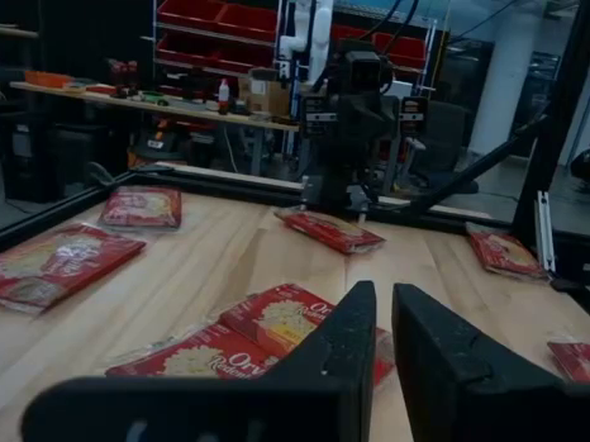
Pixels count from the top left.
Input: What's the straight-line gap from fingertip to the red packet at column 41, row 271?
a) 43cm
b) 91cm
Output: a
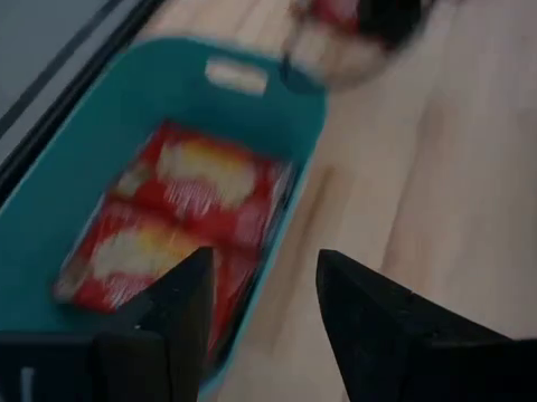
Input: What's the straight-line gap from fingertip to the red popcorn bag at column 196, row 178?
a) 35cm
b) 51cm
c) 25cm
d) 72cm
Output: c
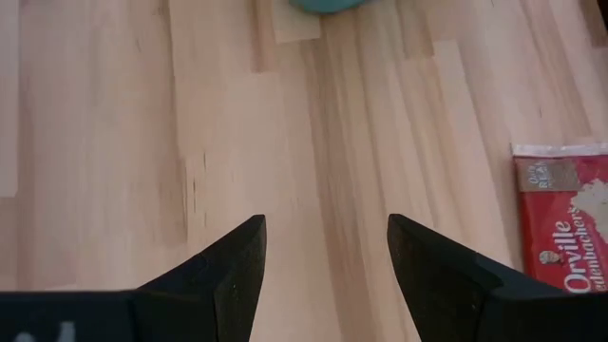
Input: What's the straight-line gap from fingertip to the red packet at column 562, row 172?
a) 47cm
b) 24cm
c) 12cm
Output: b
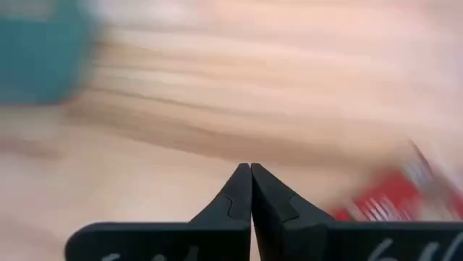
Input: What's the straight-line gap from fingertip to the popcorn bag at column 414, row 195?
a) 18cm
b) 9cm
Output: a
